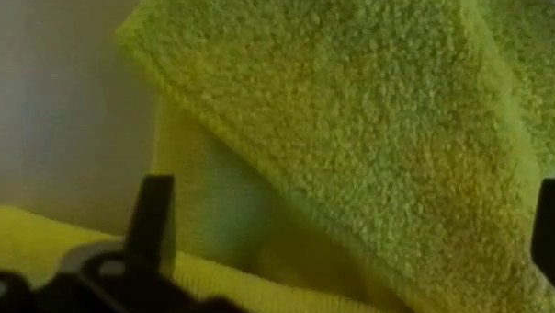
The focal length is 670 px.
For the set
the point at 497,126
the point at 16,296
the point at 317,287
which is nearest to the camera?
the point at 16,296

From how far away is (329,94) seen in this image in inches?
7.86

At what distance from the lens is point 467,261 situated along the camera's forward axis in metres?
0.21

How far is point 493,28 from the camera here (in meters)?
0.21

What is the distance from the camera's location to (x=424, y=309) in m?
0.21

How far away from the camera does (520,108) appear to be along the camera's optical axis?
0.691 ft

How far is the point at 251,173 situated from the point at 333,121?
3.4cm

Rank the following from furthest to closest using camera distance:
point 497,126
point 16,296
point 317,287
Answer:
point 317,287
point 497,126
point 16,296

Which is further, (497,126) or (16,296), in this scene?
(497,126)

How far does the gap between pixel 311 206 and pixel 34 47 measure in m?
0.12

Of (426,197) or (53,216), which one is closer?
(426,197)

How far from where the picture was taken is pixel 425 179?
204mm

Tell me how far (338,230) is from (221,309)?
0.12m

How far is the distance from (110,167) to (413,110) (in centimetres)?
11.0

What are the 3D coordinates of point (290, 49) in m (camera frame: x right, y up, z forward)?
(0.004, 0.032, 0.197)

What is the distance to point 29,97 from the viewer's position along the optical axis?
0.24 metres

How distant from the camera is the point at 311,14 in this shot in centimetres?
19.5

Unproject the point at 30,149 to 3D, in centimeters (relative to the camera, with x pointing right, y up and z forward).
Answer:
(-9.2, 0.2, 24.6)

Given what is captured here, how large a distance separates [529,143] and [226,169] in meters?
0.09

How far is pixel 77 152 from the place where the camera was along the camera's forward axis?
0.24m

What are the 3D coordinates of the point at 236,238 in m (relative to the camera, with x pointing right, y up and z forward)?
(-0.014, -0.028, 0.230)

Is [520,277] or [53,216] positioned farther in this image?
[53,216]

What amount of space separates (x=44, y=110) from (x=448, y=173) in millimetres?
142
